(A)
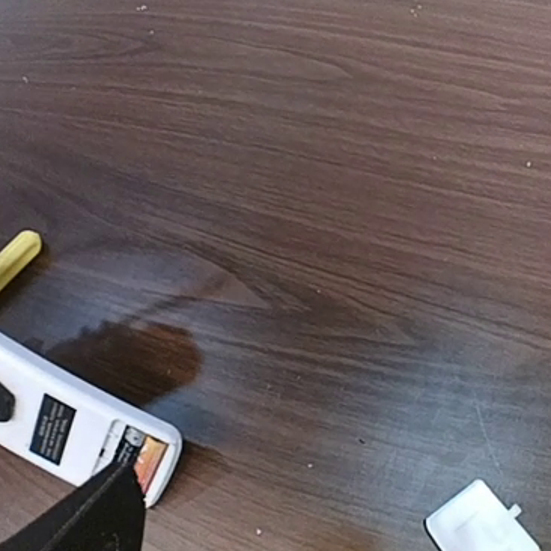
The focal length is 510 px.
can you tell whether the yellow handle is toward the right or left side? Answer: left
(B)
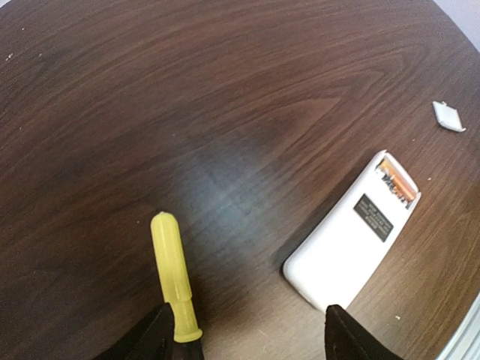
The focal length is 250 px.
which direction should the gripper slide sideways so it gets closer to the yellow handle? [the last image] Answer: left
